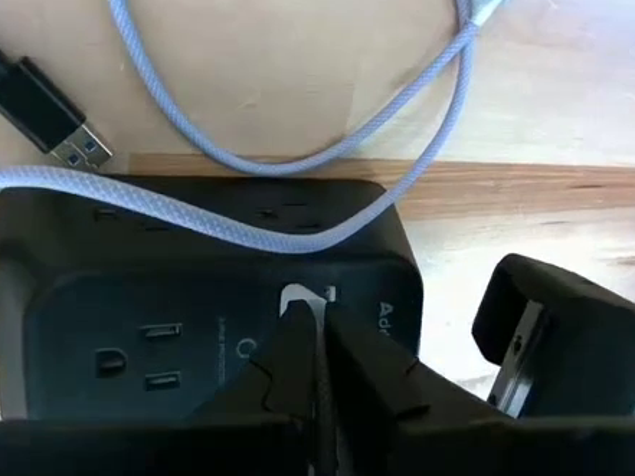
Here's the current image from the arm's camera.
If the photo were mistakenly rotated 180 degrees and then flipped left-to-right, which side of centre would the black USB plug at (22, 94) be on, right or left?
left
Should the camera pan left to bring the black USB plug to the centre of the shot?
yes
